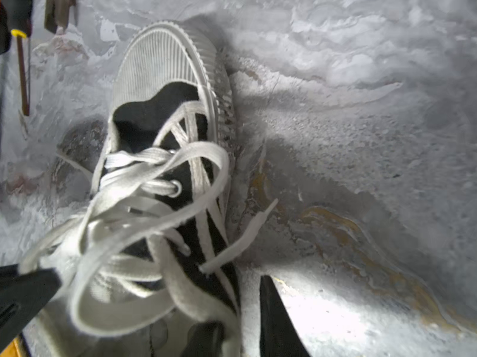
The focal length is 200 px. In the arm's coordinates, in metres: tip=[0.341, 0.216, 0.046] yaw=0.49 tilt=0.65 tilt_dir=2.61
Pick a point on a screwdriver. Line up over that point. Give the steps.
Screwdriver: at (23, 71)
Spot straight below the gripper: (269, 262)
Gap right in the picture: about -0.330 m
Gap up in the picture: about 0.187 m
Picture right, in the arm's axes = (cos(yaw), sin(yaw)) = (cos(0.49), sin(0.49)) = (0.882, 0.471)
Picture up, in the arm's axes = (-sin(yaw), cos(yaw)) = (-0.471, 0.882)
Move = gap right * picture right + gap up * picture up = -0.330 * (0.882, 0.471) + 0.187 * (-0.471, 0.882) = (-0.379, 0.010) m
New position = tip + move = (0.341, 0.216) + (-0.379, 0.010) = (-0.038, 0.226) m
Distance to move = sqrt((-0.379)^2 + 0.010^2) = 0.379 m
Lined up before moving (within 0.02 m)? 0.379 >= 0.02, so no
